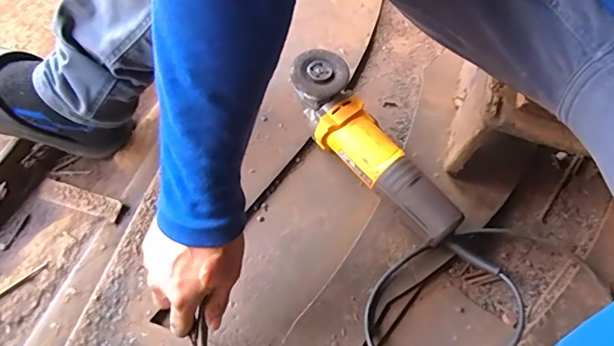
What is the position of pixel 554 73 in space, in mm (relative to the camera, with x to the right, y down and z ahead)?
(196, -79, 365)

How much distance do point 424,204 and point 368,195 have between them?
0.090 meters

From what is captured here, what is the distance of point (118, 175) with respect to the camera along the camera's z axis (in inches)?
23.56

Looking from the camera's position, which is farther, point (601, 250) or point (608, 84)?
point (601, 250)

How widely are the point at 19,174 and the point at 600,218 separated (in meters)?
0.759

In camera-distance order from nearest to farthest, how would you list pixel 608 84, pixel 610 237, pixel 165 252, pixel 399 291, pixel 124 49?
pixel 608 84 < pixel 165 252 < pixel 124 49 < pixel 399 291 < pixel 610 237

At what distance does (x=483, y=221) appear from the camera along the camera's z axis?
0.590 m

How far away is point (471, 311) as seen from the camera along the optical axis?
545 mm

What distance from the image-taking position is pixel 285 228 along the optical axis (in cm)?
56.9

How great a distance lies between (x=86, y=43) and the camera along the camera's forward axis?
1.577 ft

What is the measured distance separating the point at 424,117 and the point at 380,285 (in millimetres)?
259

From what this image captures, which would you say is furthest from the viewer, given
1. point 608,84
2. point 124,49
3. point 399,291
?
point 399,291

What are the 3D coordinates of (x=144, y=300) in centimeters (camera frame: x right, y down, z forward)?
(-17.6, 13.8, 49.6)

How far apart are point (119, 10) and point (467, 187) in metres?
0.459

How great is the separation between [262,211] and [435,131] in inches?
10.63

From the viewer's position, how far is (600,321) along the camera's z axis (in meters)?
0.286

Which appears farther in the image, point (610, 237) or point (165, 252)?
point (610, 237)

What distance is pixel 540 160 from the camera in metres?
0.643

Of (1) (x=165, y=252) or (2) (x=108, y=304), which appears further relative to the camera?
(2) (x=108, y=304)

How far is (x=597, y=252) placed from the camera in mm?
579

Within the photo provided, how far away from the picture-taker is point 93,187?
1.951 feet

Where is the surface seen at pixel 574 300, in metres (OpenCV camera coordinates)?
(0.317, 0.151, 0.544)

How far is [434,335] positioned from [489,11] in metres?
0.355
